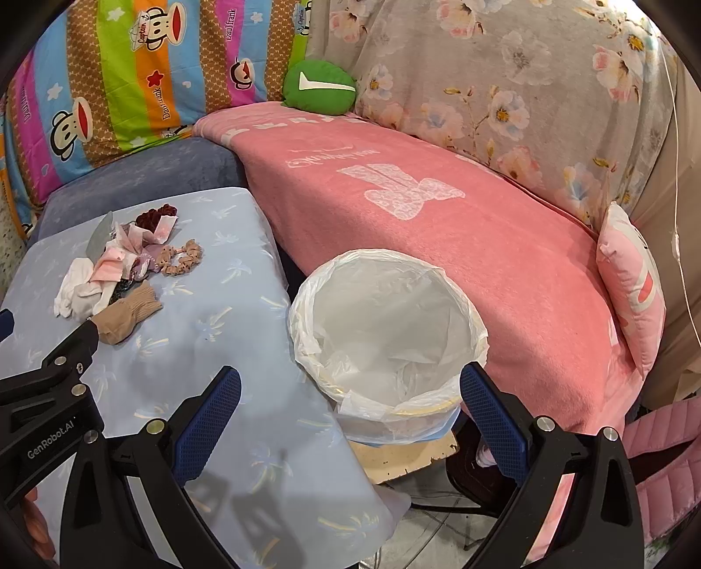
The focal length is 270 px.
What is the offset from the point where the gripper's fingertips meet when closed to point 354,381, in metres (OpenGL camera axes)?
(0.003, -0.129, -0.368)

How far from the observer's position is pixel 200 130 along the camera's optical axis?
80.7cm

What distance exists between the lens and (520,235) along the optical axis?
49.9 centimetres

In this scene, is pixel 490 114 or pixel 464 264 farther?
pixel 490 114

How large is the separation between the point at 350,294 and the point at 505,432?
1.230ft

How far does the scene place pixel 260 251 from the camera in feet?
1.294

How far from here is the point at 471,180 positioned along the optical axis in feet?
2.197

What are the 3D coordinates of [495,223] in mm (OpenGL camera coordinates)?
(310, 155, -514)

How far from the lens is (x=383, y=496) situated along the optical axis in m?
0.258

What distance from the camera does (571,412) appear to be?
0.914 feet

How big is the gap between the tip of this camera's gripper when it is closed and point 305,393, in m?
0.151

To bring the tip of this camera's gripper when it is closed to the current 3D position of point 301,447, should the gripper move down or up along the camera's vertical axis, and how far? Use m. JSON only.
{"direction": "down", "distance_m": 0.104}

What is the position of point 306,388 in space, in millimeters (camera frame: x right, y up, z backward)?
(-47, -95, -261)

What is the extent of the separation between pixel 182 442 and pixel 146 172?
878mm

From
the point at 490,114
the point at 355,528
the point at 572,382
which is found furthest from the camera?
the point at 490,114

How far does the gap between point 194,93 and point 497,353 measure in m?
1.243

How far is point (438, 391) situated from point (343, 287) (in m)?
0.216

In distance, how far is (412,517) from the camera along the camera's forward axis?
68.6 cm

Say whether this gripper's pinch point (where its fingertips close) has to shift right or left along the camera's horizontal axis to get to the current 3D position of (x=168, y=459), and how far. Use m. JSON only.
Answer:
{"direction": "left", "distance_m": 0.055}

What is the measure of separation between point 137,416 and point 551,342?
0.528 meters

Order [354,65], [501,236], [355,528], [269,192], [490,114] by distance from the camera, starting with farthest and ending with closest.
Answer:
[354,65] → [490,114] → [269,192] → [501,236] → [355,528]

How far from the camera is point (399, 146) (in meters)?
0.777

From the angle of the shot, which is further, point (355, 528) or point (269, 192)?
point (269, 192)

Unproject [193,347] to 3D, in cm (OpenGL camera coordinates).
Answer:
(-17.8, -6.0, -26.5)

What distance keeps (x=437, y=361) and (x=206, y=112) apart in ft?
3.974

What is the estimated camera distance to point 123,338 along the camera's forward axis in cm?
23.9
